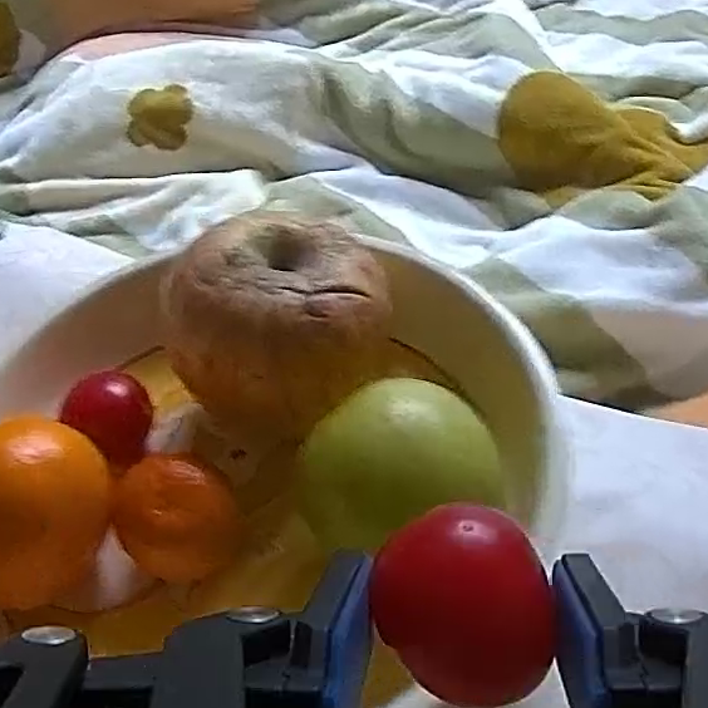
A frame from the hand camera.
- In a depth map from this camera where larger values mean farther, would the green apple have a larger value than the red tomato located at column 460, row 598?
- Yes.
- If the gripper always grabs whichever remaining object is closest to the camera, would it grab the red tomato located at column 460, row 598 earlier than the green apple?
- Yes.
